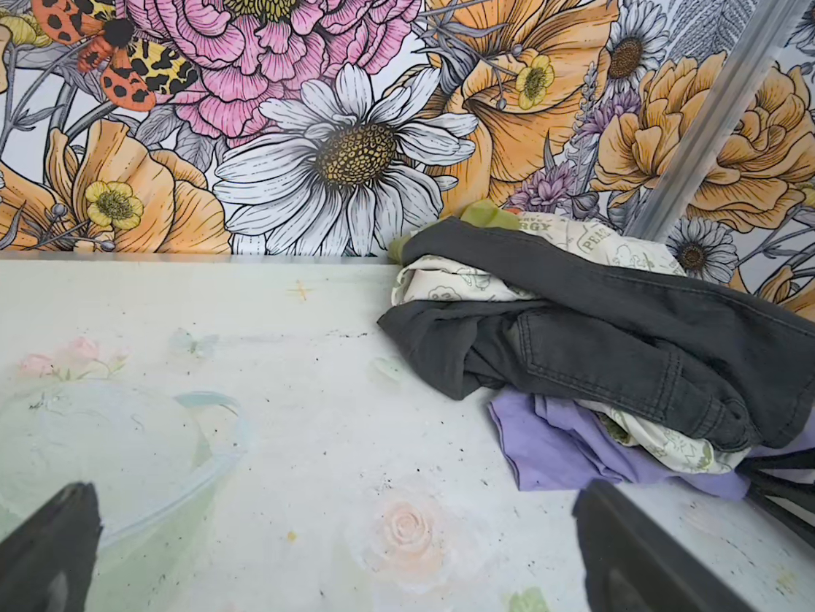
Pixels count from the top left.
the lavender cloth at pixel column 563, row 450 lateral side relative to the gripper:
right
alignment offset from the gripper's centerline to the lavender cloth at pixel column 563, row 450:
right: 212 mm and down: 285 mm
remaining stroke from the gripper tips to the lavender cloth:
259 mm
